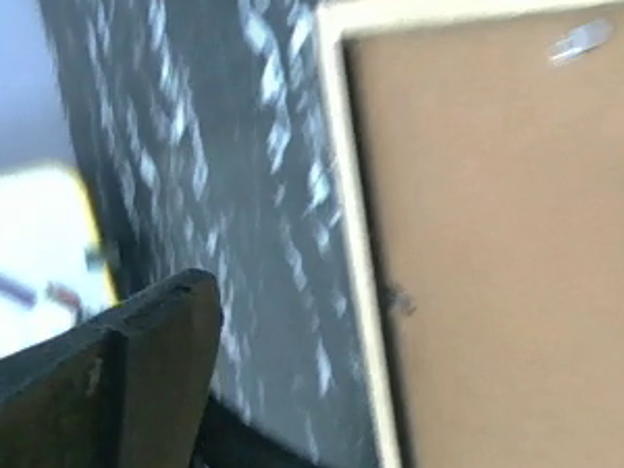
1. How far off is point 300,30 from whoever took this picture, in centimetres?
approximately 43 cm
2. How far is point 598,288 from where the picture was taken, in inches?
approximately 12 in
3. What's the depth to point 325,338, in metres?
approximately 0.49 m
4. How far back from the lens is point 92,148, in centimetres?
approximately 77 cm
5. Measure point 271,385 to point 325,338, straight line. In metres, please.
approximately 0.09 m
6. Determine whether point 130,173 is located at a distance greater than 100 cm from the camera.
no
